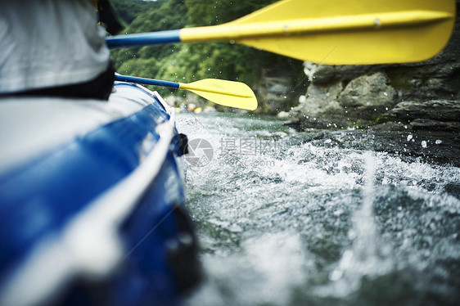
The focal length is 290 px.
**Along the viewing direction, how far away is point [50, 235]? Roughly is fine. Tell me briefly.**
Approximately 0.58 m.

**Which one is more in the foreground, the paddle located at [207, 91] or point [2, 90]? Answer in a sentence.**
It's point [2, 90].

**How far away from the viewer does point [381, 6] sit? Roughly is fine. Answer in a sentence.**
It's 1.10 m away.

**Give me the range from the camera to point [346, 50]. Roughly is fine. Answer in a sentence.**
Its depth is about 1.15 m.

